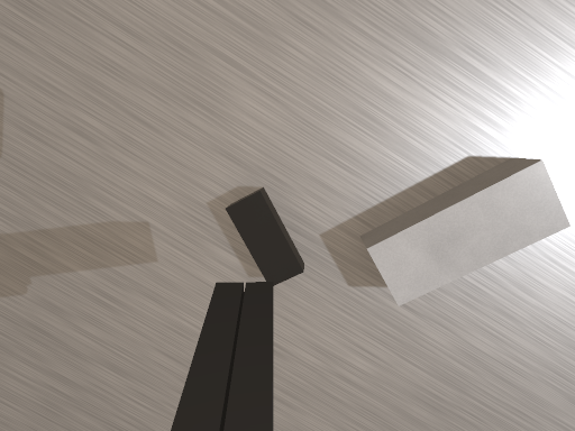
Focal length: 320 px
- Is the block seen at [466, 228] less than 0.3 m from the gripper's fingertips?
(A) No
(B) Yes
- (B) Yes
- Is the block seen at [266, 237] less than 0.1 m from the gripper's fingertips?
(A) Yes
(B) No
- (A) Yes
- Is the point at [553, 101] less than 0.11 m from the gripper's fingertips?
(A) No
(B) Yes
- (A) No
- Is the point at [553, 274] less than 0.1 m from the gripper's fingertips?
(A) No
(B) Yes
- (A) No
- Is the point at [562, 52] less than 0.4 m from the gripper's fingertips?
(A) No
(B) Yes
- (B) Yes
